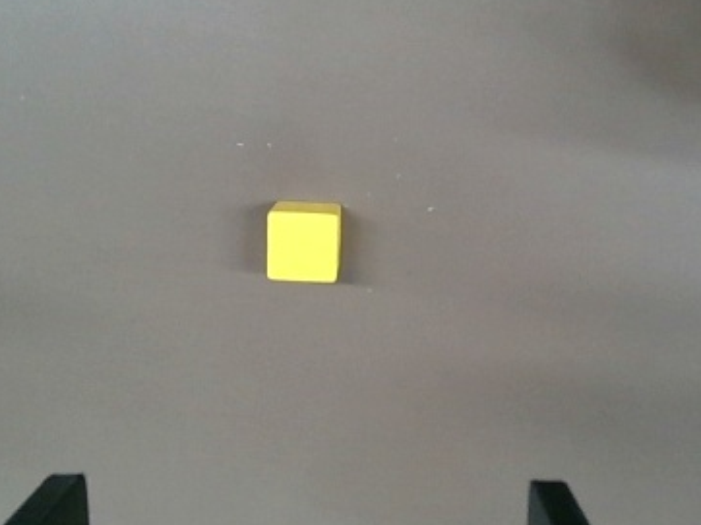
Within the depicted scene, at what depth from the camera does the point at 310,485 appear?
622 millimetres

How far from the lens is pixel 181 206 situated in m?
0.57

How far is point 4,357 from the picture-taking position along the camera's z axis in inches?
23.76

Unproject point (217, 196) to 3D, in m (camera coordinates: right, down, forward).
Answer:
(-0.100, -0.050, 0.567)

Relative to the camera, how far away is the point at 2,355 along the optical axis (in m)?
0.60

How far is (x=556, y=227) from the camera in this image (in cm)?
56.4

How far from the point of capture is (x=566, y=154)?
1.806ft

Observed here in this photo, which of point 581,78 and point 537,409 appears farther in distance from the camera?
point 537,409

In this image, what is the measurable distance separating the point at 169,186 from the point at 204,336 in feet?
0.39

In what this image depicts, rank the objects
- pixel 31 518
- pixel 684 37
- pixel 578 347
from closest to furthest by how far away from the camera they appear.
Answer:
pixel 31 518
pixel 684 37
pixel 578 347

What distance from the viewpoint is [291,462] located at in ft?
2.03

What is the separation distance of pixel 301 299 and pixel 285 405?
0.09 m

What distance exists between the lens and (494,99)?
0.54m

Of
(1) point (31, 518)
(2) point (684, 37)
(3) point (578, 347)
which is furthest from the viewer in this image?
(3) point (578, 347)

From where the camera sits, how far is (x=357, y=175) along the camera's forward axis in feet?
1.83

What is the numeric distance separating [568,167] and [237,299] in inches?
10.66

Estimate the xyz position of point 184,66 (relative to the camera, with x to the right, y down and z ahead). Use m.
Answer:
(-0.121, -0.144, 0.544)

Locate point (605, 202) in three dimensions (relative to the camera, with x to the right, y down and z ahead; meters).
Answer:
(0.192, -0.045, 0.558)

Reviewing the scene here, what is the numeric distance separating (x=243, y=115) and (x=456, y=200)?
6.72 inches

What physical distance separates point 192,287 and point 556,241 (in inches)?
11.08

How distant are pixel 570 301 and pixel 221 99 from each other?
0.30 metres

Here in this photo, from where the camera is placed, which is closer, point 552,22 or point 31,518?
point 31,518

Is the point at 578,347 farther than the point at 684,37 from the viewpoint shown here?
Yes
